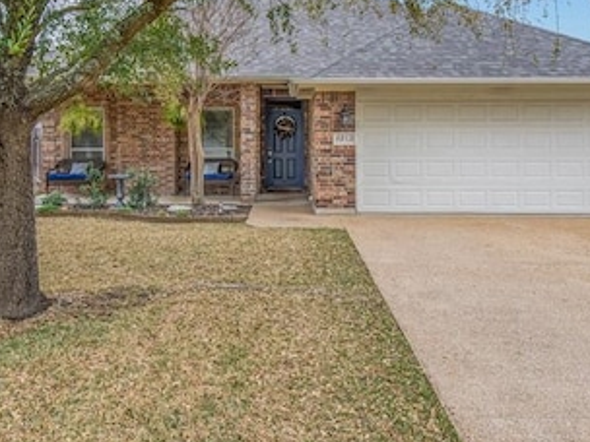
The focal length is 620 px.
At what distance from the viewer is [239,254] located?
25.4 feet

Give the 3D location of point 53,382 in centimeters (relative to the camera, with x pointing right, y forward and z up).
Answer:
(-147, 382, -97)

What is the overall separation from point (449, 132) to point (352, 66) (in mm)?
2192

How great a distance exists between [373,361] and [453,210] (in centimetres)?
778

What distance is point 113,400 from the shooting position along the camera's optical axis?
360 cm

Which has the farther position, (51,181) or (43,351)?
(51,181)

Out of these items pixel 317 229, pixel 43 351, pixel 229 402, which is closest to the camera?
pixel 229 402

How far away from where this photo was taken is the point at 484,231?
9805 mm

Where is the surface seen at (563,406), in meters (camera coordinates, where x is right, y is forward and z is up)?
(1.54, 3.76, -1.05)

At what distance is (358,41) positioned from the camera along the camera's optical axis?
1266 centimetres

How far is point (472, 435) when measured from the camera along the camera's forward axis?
3.38 meters

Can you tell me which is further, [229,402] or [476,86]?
[476,86]

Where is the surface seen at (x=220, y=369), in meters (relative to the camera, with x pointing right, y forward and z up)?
(-0.49, 4.08, -0.94)

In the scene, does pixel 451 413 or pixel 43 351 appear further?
pixel 43 351

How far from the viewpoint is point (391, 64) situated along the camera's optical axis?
1110 cm

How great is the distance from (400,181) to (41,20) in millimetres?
8225

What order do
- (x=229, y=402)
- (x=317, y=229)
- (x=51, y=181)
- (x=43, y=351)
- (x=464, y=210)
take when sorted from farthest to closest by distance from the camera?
(x=51, y=181) > (x=464, y=210) > (x=317, y=229) > (x=43, y=351) > (x=229, y=402)

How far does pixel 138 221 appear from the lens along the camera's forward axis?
1042 centimetres

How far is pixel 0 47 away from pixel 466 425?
3418 mm

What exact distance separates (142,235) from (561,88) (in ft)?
25.5

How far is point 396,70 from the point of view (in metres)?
10.9

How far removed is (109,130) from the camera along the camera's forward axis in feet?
45.4

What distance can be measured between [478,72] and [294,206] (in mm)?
4446
